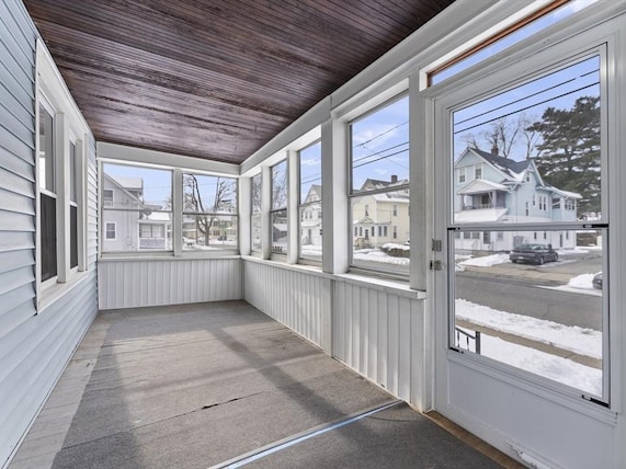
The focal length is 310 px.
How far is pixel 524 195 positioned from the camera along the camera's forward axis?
1676mm

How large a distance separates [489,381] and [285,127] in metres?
3.46

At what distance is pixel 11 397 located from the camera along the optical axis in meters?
1.72

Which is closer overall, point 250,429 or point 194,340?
point 250,429

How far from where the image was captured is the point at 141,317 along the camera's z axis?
4.64 meters

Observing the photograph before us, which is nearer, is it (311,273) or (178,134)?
(311,273)

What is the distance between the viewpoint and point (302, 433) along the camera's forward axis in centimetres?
193

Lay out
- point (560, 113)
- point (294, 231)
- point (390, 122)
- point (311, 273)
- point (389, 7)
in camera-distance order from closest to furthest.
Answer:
point (560, 113) < point (389, 7) < point (390, 122) < point (311, 273) < point (294, 231)

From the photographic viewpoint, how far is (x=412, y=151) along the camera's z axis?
2250 millimetres

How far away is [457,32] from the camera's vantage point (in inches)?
74.5

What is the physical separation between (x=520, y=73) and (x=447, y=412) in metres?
2.07

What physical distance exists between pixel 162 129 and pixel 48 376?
306cm

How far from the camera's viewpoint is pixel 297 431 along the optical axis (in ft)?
6.42

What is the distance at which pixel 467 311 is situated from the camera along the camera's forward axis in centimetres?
196

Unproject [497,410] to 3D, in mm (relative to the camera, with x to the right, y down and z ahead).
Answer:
(1050, 1002, 1788)

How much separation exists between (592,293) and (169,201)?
5.68 metres

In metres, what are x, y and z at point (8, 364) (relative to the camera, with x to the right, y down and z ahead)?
(-1.60, 0.68, 1.66)

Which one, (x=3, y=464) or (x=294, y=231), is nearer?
(x=3, y=464)

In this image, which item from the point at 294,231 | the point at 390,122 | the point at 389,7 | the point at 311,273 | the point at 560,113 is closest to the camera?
the point at 560,113

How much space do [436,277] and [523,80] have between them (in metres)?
1.23

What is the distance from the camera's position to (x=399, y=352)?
2331 millimetres

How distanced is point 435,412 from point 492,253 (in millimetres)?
1151

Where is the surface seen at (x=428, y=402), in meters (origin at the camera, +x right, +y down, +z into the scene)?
(0.79, 1.15, 2.14)
